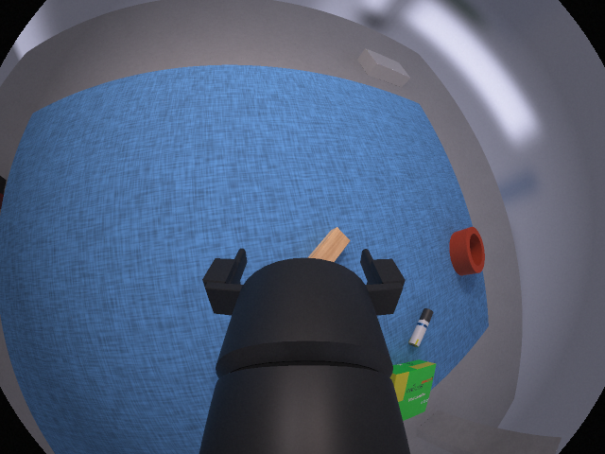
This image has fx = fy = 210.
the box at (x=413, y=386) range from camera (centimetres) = 23.6
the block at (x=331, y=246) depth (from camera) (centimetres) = 27.5
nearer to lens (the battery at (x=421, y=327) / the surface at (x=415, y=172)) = battery at (x=421, y=327)
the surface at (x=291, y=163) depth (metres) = 0.313
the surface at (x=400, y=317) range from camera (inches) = 12.2
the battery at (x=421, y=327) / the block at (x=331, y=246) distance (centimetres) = 22.4
